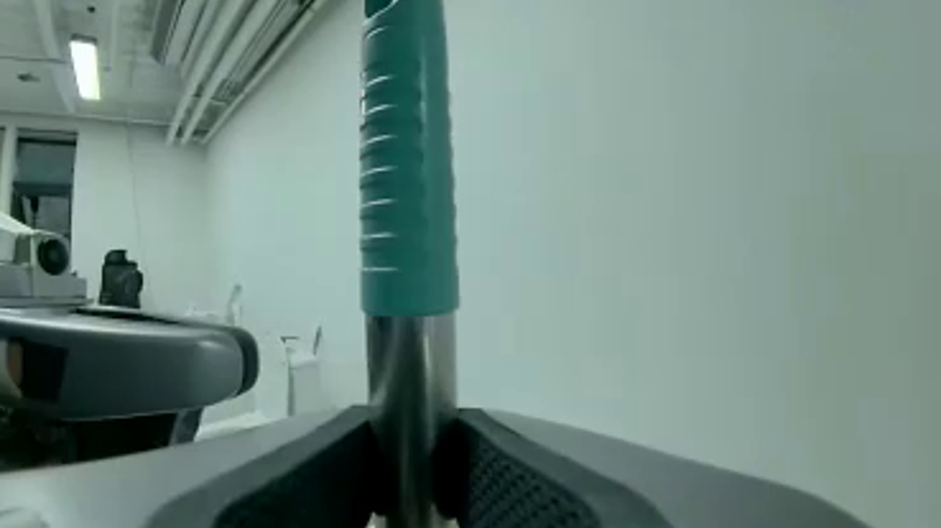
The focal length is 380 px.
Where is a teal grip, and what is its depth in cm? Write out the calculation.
Location: (404, 144)
Endpoints: (360, 134), (449, 131)
Apparent size = sqrt((449 - 360)^2 + (134 - 131)^2) = 89 px
True size ≈ 2.3 cm
Depth = focal length * true size / apparent size = 380 * 2.3 / 89 = 9.8 cm
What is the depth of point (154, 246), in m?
3.697
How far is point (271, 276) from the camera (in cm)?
239.3
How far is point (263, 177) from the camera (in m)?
2.533
